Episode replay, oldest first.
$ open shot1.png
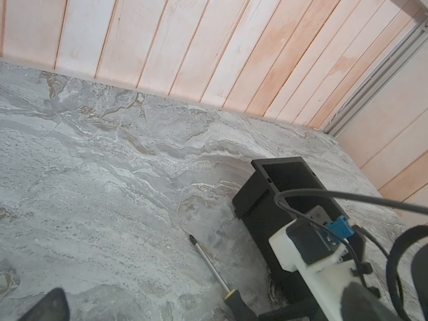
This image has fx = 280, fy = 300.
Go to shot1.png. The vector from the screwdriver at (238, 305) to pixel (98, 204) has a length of 17.9 cm.
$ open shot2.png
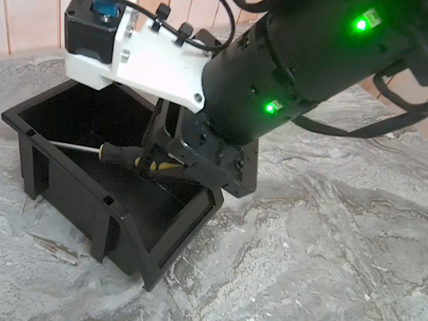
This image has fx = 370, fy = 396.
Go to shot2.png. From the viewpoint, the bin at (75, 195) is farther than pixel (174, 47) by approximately 5.5 cm.
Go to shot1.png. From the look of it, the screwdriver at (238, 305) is 29.8 cm from the camera.
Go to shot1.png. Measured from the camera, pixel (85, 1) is 38.5 cm away.
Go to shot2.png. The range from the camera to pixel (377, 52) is 17.2 cm.
